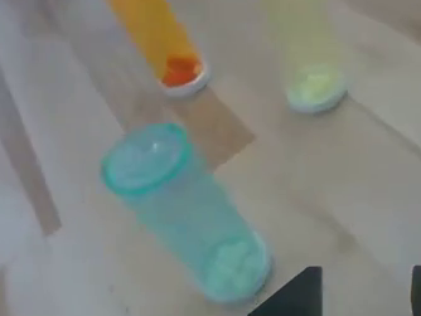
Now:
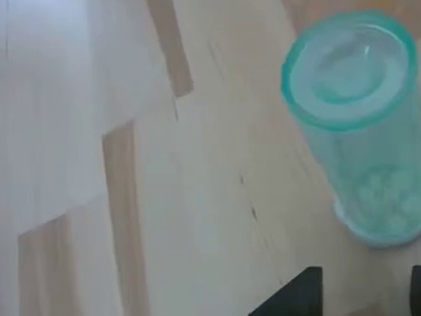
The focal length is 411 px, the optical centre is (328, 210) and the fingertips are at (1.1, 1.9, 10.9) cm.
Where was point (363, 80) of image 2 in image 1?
[155, 161]
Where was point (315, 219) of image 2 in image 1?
[181, 299]
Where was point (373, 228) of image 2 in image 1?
[223, 286]
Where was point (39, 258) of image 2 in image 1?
out of view
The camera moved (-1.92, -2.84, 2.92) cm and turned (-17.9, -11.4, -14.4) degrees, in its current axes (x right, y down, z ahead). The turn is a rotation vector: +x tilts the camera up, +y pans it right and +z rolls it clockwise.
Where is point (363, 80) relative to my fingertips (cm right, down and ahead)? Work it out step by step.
Match in image 1: (155, 161)
Lens distortion: small
With the camera's turn undone = (155, 161) rotated by (17.9, 11.4, 14.4) degrees = (267, -5)
Shift in x = 267 - 363 = -96 px
Pixels from centre = 267 - 328 = -61 px
Depth = (focal length * move right - pixels from centre * move ahead) / shift = (411 * (-1.92) - (-61) * 2.92) / (-96) = (-789.12 - (-178.12)) / (-96) = -611 / (-96) = 6.4 cm
Right of the camera = (x - centre x) * depth / focal length = (363 - 328) * 6.4 / 411 = 0.5 cm
Down from the camera = (y - centre y) * depth / focal length = (80 - 210) * 6.4 / 411 = -2.0 cm
From the fingertips = (right, down, depth) - fingertips = (0.5, -2.0, 6.4) - (1.1, 1.9, 10.9) = (-0.6, -3.9, -4.5) cm
Between the fingers? no
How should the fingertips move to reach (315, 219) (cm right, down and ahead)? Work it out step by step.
Match in image 1: (181, 299)
Lens distortion: small
With the camera's turn undone = (181, 299) rotated by (17.9, 11.4, 14.4) degrees = (268, 142)
Shift in y = 142 - 219 = -77 px
Pixels from centre = 142 - 210 = -68 px
Depth = (focal length * move down - pixels from centre * move ahead) / shift = (411 * (-2.84) - (-68) * 2.92) / (-77) = (-1167.24 - (-198.56)) / (-77) = -968.68 / (-77) = 12.6 cm
Right of the camera = (x - centre x) * depth / focal length = (315 - 328) * 12.6 / 411 = -0.4 cm
Down from the camera = (y - centre y) * depth / focal length = (219 - 210) * 12.6 / 411 = 0.3 cm
From the fingertips = (right, down, depth) - fingertips = (-0.4, 0.3, 12.6) - (1.1, 1.9, 10.9) = (-1.5, -1.6, 1.7) cm
Between the fingers? no
